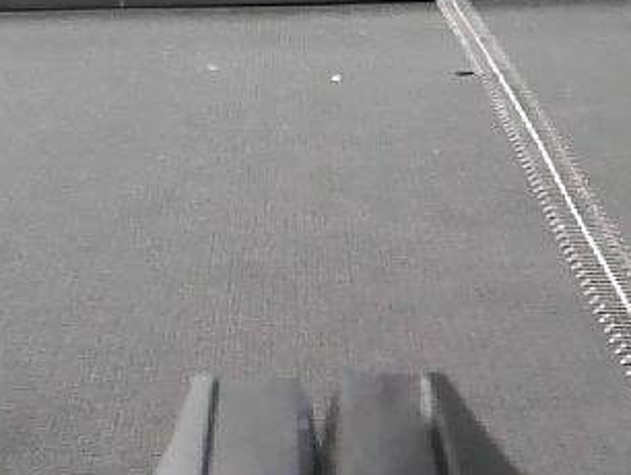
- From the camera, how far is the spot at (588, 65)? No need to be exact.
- 697 millimeters
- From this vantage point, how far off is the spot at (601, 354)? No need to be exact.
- 383 millimeters
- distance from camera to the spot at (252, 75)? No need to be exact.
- 696 millimeters
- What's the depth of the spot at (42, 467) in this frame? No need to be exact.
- 336 millimeters
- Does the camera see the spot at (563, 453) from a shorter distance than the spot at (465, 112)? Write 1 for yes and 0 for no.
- 1
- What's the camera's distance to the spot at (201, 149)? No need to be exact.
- 578 millimeters
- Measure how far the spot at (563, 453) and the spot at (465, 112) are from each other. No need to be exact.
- 324 millimeters
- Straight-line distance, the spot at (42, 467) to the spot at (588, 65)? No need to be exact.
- 494 millimeters
